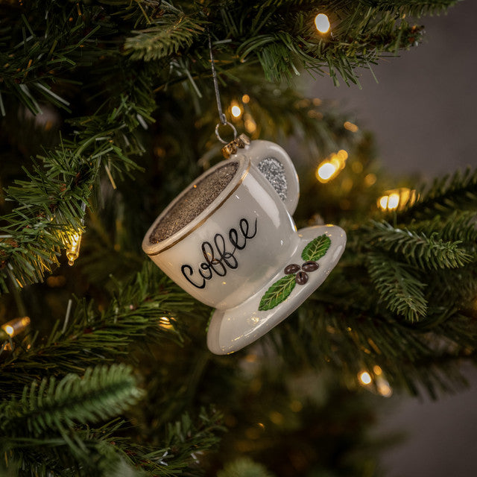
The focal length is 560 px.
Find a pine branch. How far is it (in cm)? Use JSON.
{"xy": [417, 247], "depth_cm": 24.9}
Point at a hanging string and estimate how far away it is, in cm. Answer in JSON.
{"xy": [218, 96], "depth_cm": 24.1}
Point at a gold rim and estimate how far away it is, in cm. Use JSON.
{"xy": [207, 215], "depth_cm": 22.5}
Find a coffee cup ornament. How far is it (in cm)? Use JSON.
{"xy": [244, 244], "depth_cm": 23.0}
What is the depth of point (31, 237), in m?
0.210
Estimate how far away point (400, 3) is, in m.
0.201
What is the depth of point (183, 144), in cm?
32.7
